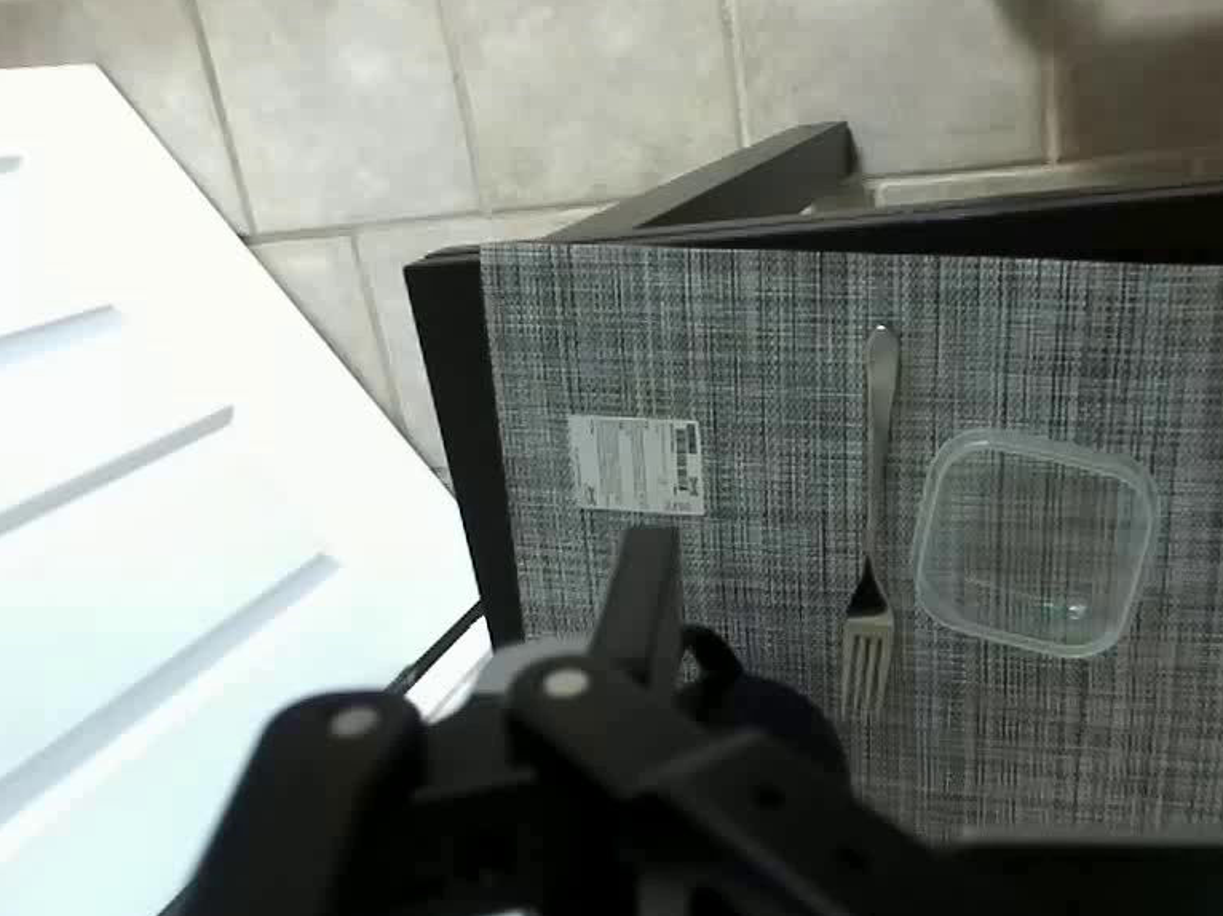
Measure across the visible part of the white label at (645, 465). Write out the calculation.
True size ≈ 6.2 cm
Edges: (572, 465), (703, 465)
Size in the image = 703 - 572 = 131 px
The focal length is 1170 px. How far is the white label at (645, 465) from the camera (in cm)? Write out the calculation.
Distance = focal length · true size / size in the image = 1170 · 6.2 / 131 = 55.4 cm
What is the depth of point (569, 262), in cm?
49.7
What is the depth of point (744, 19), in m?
1.120
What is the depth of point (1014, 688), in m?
0.515
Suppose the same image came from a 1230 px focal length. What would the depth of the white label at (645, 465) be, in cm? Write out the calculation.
Distance = focal length · true size / size in the image = 1230 · 6.2 / 131 = 58.2 cm
